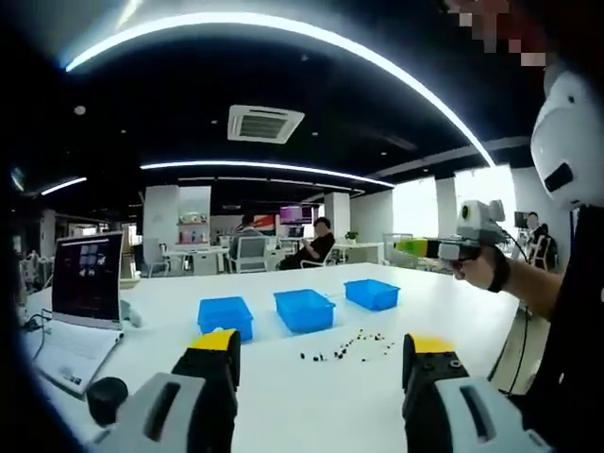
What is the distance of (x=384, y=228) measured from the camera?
190.08 inches

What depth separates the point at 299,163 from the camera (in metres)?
3.883

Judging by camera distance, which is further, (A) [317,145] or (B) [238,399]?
(A) [317,145]

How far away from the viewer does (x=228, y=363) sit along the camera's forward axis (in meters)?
0.075

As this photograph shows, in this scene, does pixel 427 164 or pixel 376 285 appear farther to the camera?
pixel 427 164

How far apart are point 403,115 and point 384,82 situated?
0.731 meters

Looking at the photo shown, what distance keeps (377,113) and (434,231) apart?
10.207 ft

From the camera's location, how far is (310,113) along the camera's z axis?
2.189 meters

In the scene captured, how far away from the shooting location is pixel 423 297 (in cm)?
61.0

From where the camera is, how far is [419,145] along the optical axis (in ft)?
9.468

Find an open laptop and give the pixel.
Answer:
(83, 293)

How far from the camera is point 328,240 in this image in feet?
8.354

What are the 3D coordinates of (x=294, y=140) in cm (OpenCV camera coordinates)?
(-33.7, -167.9, 289.1)

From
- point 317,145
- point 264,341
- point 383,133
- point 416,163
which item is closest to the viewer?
point 264,341

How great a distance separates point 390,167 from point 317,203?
2183 mm

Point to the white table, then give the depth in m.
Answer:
(283, 396), 0.213 m

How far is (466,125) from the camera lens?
1.836 m

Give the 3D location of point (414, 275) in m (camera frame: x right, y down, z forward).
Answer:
(0.537, 0.168, 0.977)

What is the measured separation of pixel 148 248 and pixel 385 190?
5.387 meters
